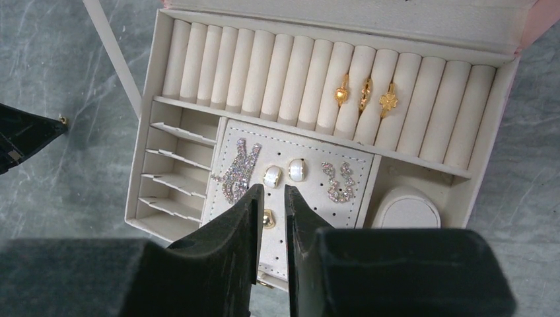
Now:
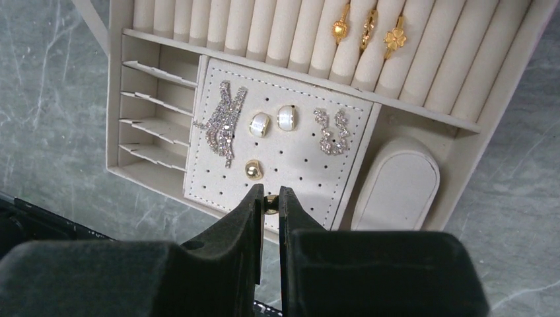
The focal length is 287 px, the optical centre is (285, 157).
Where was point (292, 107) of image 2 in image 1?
[302, 160]
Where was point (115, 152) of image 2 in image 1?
[134, 205]
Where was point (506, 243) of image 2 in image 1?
[517, 293]
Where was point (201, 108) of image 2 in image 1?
[218, 163]
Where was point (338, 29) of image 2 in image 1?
[340, 94]
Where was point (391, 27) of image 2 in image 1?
[384, 92]
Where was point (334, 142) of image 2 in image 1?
[341, 190]
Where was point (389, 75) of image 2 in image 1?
[386, 131]
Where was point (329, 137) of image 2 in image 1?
[336, 186]
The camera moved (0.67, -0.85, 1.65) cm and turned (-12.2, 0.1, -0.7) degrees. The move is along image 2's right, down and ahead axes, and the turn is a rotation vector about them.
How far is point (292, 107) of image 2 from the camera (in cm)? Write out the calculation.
In image 1: (302, 160)
Lens distortion: small
With the camera's turn undone = (302, 160) rotated by (12.2, -0.1, 0.7) degrees = (302, 98)
Shift in x = 302 − 292 = 10 px
Pixels from centre = 302 − 285 = 17 px
Depth = (focal length × move right − pixels from centre × move ahead) / shift = (287 × 0.67 − 17 × 1.65) / 10 = (192.29 − 28.05) / 10 = 164.24 / 10 = 16.4 cm
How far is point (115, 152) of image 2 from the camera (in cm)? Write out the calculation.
In image 1: (134, 205)
Lens distortion: small
With the camera's turn undone = (134, 205) rotated by (12.2, -0.1, 0.7) degrees = (135, 142)
Shift in x = 135 − 115 = 20 px
Pixels from centre = 135 − 285 = -150 px
Depth = (focal length × move right − pixels from centre × move ahead) / shift = (287 × 0.67 − (-150) × 1.65) / 20 = (192.29 − (-247.5)) / 20 = 439.79 / 20 = 22.0 cm
